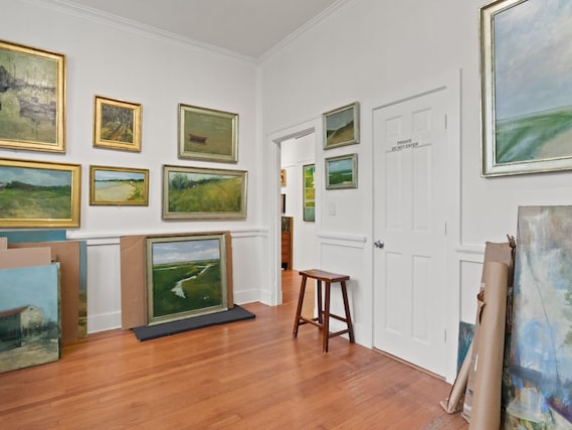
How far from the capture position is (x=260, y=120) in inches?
178

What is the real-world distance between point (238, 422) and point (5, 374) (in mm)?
1961

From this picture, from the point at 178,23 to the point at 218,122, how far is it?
45.6 inches

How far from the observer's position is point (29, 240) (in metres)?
2.98

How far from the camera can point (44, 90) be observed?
3.08 metres

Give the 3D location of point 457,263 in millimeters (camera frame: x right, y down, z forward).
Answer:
(1221, 344, 2357)

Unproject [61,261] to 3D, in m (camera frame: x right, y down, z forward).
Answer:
(-2.16, 0.45, 3.05)

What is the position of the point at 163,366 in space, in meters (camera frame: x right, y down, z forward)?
(-0.99, 1.22, 2.59)

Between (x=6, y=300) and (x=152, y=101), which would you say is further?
(x=152, y=101)

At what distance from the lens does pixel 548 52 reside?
1.92m

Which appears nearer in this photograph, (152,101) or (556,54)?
(556,54)

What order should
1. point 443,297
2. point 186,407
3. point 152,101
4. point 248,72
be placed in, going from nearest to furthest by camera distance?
point 186,407
point 443,297
point 152,101
point 248,72

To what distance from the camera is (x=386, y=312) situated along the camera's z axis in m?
2.89

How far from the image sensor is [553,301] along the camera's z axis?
5.70ft

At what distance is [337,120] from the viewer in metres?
3.29

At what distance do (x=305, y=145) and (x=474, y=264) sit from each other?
4.80m

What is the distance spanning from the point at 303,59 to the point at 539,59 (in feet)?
7.85

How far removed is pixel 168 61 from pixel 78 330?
10.2 feet

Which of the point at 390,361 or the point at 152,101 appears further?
the point at 152,101

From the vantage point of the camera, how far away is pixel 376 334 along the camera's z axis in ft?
9.71

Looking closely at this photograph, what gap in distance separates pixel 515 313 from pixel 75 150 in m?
3.90

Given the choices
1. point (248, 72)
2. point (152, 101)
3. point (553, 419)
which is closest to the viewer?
point (553, 419)

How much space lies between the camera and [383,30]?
2.88 meters
